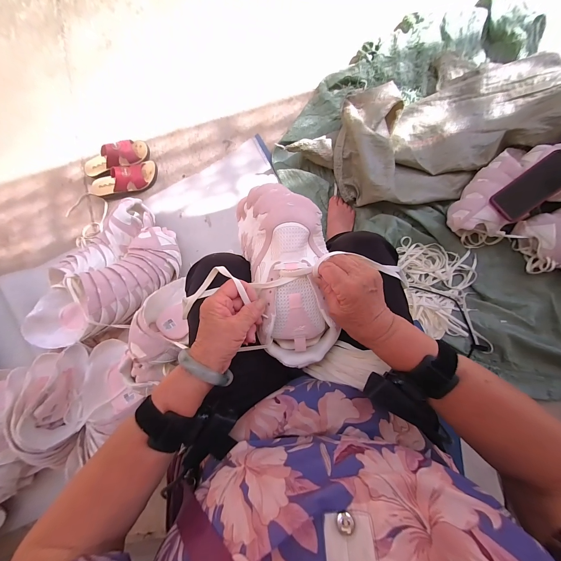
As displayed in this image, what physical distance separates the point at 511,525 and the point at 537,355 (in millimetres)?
763

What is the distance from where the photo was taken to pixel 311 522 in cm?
17.8

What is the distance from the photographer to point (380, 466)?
0.210m

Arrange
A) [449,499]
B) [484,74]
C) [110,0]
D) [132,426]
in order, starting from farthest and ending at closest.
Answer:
1. [110,0]
2. [484,74]
3. [132,426]
4. [449,499]

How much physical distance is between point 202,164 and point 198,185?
7.4cm

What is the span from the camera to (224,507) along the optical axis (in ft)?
0.642

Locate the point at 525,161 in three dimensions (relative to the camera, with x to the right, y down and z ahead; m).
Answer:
(0.631, -0.306, 0.632)

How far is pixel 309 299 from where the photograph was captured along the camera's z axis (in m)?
0.328

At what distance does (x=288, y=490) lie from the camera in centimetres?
19.8

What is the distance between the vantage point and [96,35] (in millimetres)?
941

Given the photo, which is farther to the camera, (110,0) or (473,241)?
(110,0)

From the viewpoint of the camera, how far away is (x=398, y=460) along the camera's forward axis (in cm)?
21.5

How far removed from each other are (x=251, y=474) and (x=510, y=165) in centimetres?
87.9

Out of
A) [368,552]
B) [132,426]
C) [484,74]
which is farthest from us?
[484,74]

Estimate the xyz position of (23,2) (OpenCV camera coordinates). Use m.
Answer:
(-1.022, -1.109, 0.980)

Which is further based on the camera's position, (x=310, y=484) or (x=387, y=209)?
(x=387, y=209)

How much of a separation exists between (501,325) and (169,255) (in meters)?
0.969

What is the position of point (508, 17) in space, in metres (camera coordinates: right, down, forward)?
(0.692, -0.798, 0.747)

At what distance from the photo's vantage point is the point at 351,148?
2.272 feet

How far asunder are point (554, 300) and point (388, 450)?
86.1 cm

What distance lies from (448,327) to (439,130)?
1.890ft

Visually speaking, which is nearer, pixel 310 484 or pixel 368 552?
pixel 368 552

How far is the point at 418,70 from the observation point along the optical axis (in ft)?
2.562
